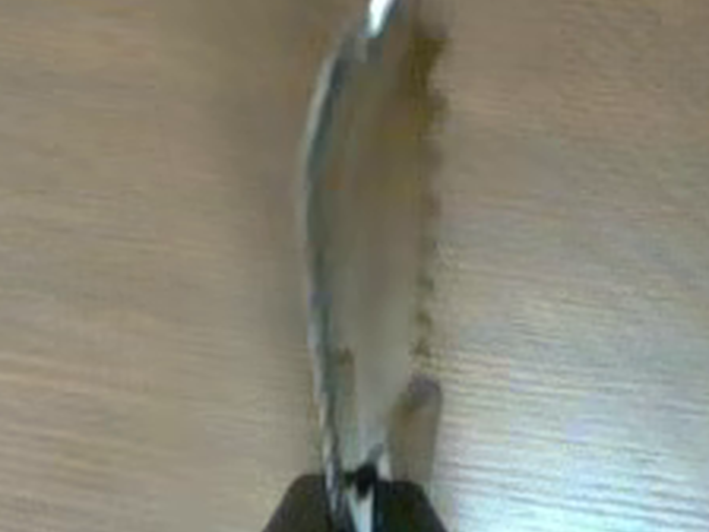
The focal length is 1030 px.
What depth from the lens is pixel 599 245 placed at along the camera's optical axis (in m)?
0.213

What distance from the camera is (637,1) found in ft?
0.660

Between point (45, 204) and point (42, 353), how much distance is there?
0.032 meters

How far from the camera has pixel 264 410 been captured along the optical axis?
224 mm

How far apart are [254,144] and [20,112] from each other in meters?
0.049

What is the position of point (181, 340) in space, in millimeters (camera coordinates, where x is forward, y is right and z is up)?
(221, -37, -15)

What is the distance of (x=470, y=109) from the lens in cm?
20.7

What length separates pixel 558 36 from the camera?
20.3 cm

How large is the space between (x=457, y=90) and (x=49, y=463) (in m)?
0.119

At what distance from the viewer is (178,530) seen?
23.1 cm

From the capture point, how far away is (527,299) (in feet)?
0.711

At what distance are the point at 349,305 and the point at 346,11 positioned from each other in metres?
0.061

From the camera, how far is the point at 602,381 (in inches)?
8.68

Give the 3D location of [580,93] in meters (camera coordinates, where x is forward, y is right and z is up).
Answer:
(0.206, 0.046, 0.035)
